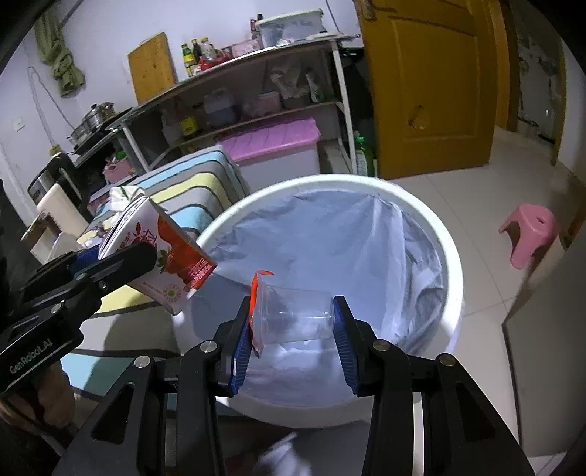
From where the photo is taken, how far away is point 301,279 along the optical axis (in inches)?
12.03

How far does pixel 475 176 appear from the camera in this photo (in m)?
0.962

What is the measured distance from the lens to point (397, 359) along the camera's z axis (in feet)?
0.219

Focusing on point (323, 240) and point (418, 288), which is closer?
point (418, 288)

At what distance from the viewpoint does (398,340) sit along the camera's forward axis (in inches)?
8.30

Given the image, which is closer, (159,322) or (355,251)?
(159,322)

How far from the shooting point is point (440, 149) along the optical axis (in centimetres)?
93.9

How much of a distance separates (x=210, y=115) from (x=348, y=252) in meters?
1.172

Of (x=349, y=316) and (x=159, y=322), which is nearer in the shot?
(x=349, y=316)

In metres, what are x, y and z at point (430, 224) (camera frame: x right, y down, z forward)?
(0.116, -0.012, 0.167)

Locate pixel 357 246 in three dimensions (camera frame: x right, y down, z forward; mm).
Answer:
(75, 10, 261)

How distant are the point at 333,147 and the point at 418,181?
621mm

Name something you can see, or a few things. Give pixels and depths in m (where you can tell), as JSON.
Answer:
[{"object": "bin", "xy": [451, 264], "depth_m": 0.135}, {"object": "clear plastic cup", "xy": [294, 316]}]

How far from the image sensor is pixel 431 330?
11.9cm

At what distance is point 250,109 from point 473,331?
135.5 centimetres

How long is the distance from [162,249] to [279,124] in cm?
111.6

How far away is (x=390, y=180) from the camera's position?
41.86 inches

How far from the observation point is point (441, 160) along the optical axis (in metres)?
0.984
